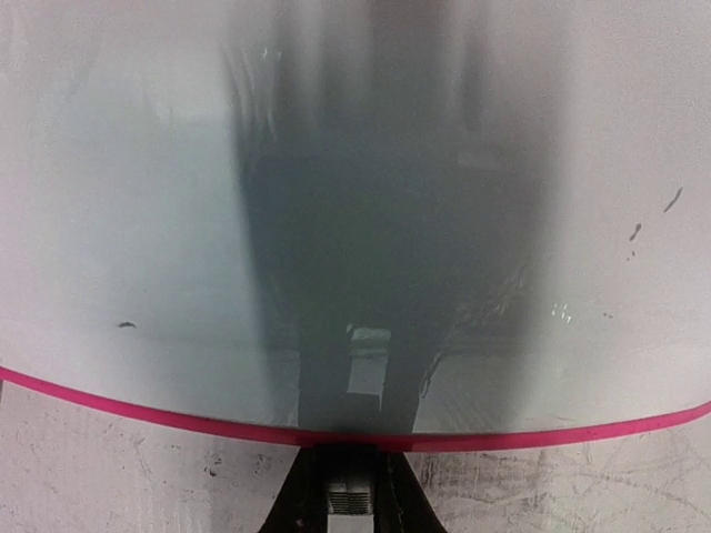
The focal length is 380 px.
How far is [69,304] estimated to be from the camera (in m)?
0.083

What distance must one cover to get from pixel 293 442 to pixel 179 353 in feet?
0.145

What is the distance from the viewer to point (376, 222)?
0.064 metres

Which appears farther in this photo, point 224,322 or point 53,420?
point 53,420

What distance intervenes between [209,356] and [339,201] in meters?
0.052

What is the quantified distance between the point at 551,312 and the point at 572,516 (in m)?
0.081

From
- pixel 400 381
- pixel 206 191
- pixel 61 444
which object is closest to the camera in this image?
pixel 206 191

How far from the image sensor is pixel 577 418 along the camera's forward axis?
0.320 ft

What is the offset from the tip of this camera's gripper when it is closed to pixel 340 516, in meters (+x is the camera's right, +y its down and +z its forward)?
(-0.004, 0.023, 0.004)

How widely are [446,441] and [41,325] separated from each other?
0.418 ft

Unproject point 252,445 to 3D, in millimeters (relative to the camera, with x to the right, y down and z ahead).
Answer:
(-29, 55, 107)

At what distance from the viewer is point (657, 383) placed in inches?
3.45

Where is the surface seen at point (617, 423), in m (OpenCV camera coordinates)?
(0.092, 0.054, 0.101)

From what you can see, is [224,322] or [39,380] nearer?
[224,322]

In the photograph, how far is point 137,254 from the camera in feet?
0.235

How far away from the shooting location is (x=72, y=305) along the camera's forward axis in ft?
0.272

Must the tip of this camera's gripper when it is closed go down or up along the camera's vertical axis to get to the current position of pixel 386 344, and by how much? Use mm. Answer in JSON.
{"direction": "up", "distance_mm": 35}

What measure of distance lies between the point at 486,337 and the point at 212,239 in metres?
0.059

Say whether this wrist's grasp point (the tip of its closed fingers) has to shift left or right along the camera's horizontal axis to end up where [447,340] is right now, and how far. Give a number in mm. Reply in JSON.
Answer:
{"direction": "right", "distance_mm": 19}

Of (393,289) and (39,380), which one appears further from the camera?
(39,380)

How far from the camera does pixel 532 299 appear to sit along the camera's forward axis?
0.071 m

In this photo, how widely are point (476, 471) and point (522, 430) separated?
0.062ft

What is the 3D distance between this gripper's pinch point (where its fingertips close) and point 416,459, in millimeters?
22

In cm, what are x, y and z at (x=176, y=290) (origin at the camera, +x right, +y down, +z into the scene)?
(-3.7, 0.5, 7.6)

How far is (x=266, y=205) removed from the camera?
63 millimetres

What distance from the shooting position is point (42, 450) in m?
0.107

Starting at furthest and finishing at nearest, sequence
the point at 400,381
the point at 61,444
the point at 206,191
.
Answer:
the point at 61,444
the point at 400,381
the point at 206,191
